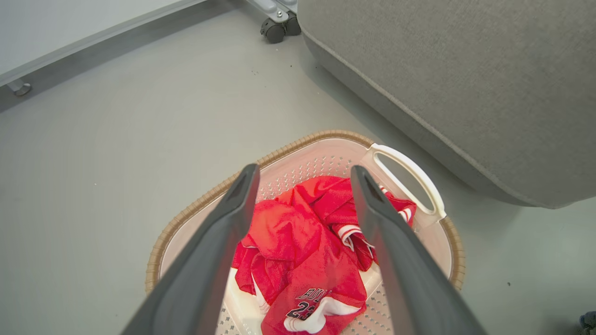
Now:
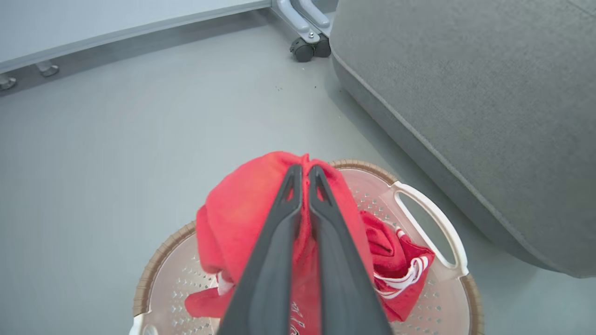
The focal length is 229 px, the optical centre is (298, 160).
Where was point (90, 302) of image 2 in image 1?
[107, 300]
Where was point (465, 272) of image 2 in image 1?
[443, 215]
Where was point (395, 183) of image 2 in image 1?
[372, 145]
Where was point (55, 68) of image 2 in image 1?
[27, 86]
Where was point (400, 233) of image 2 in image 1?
[384, 191]
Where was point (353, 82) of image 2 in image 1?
[326, 56]
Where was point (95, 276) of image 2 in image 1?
[108, 276]
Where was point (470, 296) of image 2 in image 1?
[450, 235]
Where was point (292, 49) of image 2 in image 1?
[263, 31]
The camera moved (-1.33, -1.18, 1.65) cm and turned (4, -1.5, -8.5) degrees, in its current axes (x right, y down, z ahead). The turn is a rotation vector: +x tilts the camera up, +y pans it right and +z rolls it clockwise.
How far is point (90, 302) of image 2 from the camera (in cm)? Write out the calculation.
Same point in image 1: (107, 300)
Lens distortion: too large to triangulate
Depth by eye ~ 30.9 cm
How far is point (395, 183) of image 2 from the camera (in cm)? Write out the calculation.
Same point in image 1: (372, 145)
Lens distortion: small
Without the rotation = (372, 145) rotated by (-4, 1.5, 8.5) degrees = (379, 173)
Parallax in x = 379 - 395 = -16 px
Pixels from centre = 379 - 298 = 81 px
Depth = (focal length * move right - pixels from centre * move ahead) / parallax = (229 * (-1.33) - 81 * 1.65) / (-16) = (-304.57 - 133.65) / (-16) = -438.22 / (-16) = 27.4 cm
